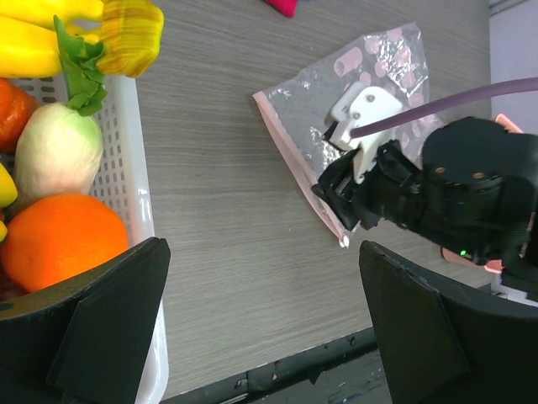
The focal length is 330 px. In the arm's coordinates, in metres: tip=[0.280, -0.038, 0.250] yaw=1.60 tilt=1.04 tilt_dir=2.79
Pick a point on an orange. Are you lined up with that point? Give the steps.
Orange: at (65, 235)
Where the gripper would land if lowered vertically: (143, 231)
Gap right in the image ≈ -0.073 m
Gap up in the image ≈ 0.001 m
Image right, in the arm's axes = (cos(yaw), sin(yaw)) = (cos(1.60), sin(1.60)) = (-0.029, 1.000)
Image up, in the arm's axes = (-sin(yaw), cos(yaw)) = (-1.000, -0.029)
Move = gap right × image right + gap up × image up = -0.073 × (-0.029, 1.000) + 0.001 × (-1.000, -0.029) = (0.001, -0.073) m
Goal = tip + move = (0.280, -0.038) + (0.001, -0.073) = (0.281, -0.111) m
Distance to move = √(0.001² + (-0.073)²) = 0.073 m
Lined up (within 0.02 m)? 0.073 ≥ 0.02, so no
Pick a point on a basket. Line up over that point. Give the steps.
Basket: at (120, 185)
Where the gripper would land if lowered vertically: (143, 231)
Gap right in the image ≈ -0.037 m
Gap up in the image ≈ 0.038 m
Image right, in the arm's axes = (cos(yaw), sin(yaw)) = (cos(1.60), sin(1.60)) = (-0.029, 1.000)
Image up, in the arm's axes = (-sin(yaw), cos(yaw)) = (-1.000, -0.029)
Move = gap right × image right + gap up × image up = -0.037 × (-0.029, 1.000) + 0.038 × (-1.000, -0.029) = (-0.037, -0.038) m
Goal = tip + move = (0.280, -0.038) + (-0.037, -0.038) = (0.243, -0.076) m
Distance to move = √((-0.037)² + (-0.038)²) = 0.053 m
Lined up before the move (within 0.02 m)? 0.053 ≥ 0.02, so no
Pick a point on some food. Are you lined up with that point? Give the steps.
Food: at (18, 104)
Where the gripper would land if lowered vertically: (143, 231)
Gap right in the image ≈ -0.103 m
Gap up in the image ≈ 0.092 m
Image right, in the arm's axes = (cos(yaw), sin(yaw)) = (cos(1.60), sin(1.60)) = (-0.029, 1.000)
Image up, in the arm's axes = (-sin(yaw), cos(yaw)) = (-1.000, -0.029)
Move = gap right × image right + gap up × image up = -0.103 × (-0.029, 1.000) + 0.092 × (-1.000, -0.029) = (-0.089, -0.106) m
Goal = tip + move = (0.280, -0.038) + (-0.089, -0.106) = (0.191, -0.144) m
Distance to move = √((-0.089)² + (-0.106)²) = 0.138 m
Lined up (within 0.02 m)? 0.138 ≥ 0.02, so no
